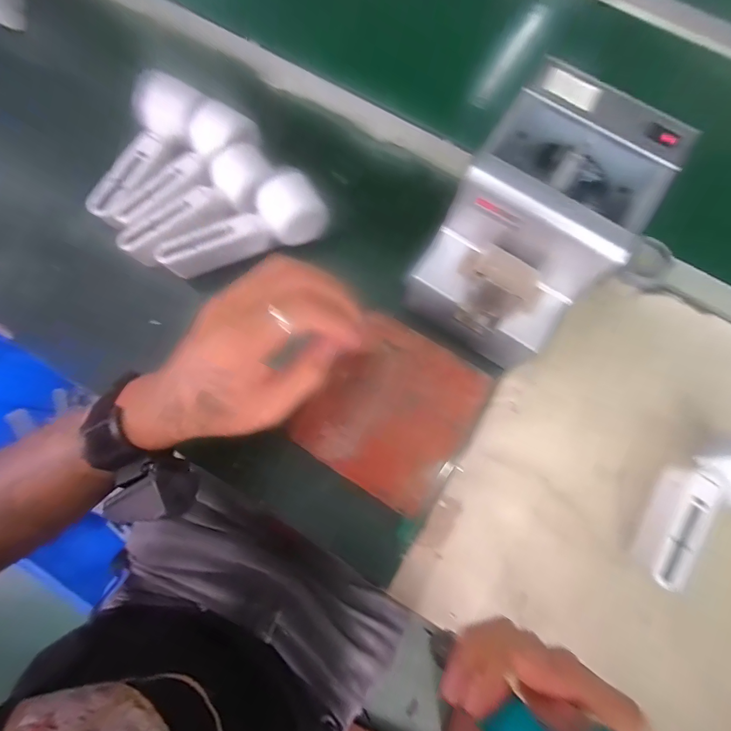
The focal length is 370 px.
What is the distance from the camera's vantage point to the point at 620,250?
239mm

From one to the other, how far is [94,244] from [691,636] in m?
0.705

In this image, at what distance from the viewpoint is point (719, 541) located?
37.6cm

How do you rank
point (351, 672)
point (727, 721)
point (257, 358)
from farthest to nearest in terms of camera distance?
point (351, 672) > point (727, 721) > point (257, 358)

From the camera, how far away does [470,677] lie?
18.5cm

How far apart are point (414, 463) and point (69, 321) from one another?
1.294 ft

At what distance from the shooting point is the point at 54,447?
25.8cm

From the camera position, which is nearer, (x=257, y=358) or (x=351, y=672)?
(x=257, y=358)

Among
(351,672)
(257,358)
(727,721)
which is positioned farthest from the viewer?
(351,672)

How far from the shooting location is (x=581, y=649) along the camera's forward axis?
0.314 meters

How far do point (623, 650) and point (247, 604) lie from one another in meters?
0.371

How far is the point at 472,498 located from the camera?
347mm

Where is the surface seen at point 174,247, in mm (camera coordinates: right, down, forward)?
(-184, -113, 355)

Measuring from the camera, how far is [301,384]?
24.9 centimetres

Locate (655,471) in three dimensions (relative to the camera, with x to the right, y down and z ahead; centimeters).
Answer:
(27.1, 9.9, 34.4)

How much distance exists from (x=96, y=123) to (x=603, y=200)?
979mm

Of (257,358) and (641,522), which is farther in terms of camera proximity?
(641,522)

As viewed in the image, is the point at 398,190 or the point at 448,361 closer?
the point at 448,361

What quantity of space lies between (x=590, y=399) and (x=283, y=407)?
0.996ft

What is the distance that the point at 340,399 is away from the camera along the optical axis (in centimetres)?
32.9

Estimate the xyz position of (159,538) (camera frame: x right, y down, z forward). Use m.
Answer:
(-0.250, 0.210, 0.447)

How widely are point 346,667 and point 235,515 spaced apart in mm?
217

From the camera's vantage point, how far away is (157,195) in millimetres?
364
